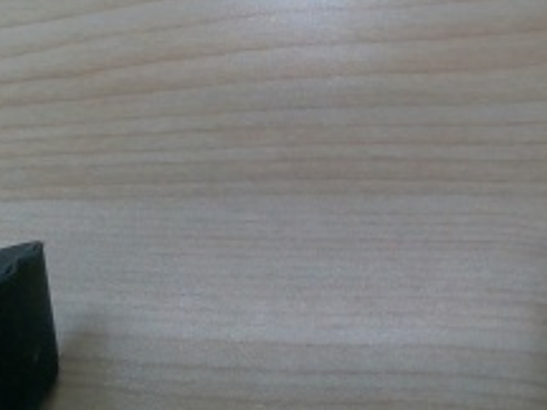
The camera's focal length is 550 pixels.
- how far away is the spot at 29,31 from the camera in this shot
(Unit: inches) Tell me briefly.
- From the viewpoint of this photo, the spot at 29,31 is 5 in away.
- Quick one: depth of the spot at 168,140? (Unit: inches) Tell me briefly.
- Seen from the camera, the spot at 168,140 lies at a depth of 5 in.
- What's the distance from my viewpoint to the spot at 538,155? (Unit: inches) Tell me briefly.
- In this image, the depth of the spot at 538,155 is roughly 5 in.
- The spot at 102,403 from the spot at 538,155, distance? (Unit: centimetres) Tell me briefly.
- A string stretched from the spot at 102,403 to the spot at 538,155 would measure 10 cm.
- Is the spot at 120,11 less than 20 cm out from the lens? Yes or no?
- Yes.
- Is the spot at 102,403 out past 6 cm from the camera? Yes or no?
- Yes.
